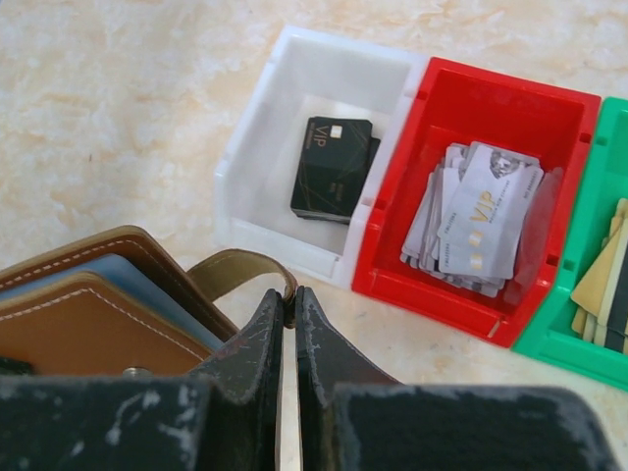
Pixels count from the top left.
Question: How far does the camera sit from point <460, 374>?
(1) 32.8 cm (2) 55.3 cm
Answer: 1

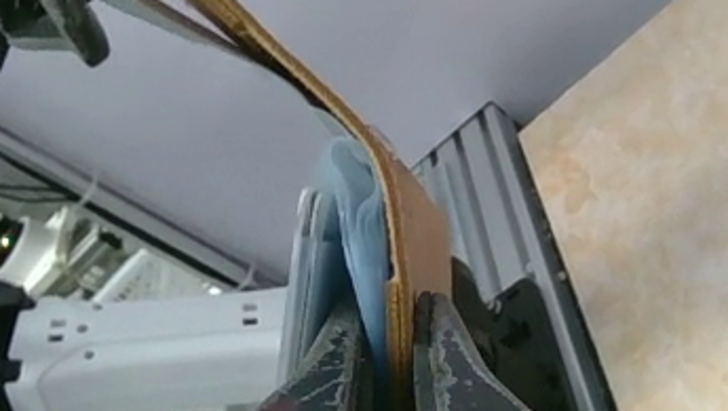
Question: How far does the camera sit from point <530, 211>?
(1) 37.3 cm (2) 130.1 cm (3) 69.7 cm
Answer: 3

